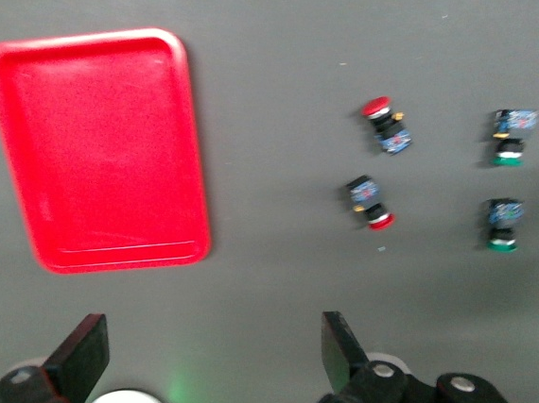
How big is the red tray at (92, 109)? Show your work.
Real size: about 33.0 cm
Opposite edges: (80, 36), (111, 269)
Size in the image = sqrt((111 - 80)^2 + (269 - 36)^2) = 235 px
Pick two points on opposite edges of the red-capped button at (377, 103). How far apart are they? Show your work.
Real size: about 3.9 cm
Opposite edges: (362, 112), (389, 98)
Size in the image = sqrt((389 - 362)^2 + (112 - 98)^2) = 30 px
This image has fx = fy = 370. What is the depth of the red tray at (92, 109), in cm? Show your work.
Depth = focal length * real size / size in the image = 370 * 33.0 / 235 = 52.0 cm
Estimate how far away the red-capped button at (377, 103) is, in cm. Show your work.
Depth = focal length * real size / size in the image = 370 * 3.9 / 30 = 48.1 cm
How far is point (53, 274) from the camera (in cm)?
59.0
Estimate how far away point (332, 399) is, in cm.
8.7
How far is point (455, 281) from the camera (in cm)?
59.4
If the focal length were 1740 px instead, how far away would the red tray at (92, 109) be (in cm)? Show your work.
Depth = focal length * real size / size in the image = 1740 * 33.0 / 235 = 244.3 cm
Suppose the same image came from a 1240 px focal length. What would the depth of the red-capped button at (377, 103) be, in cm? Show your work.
Depth = focal length * real size / size in the image = 1240 * 3.9 / 30 = 161.2 cm
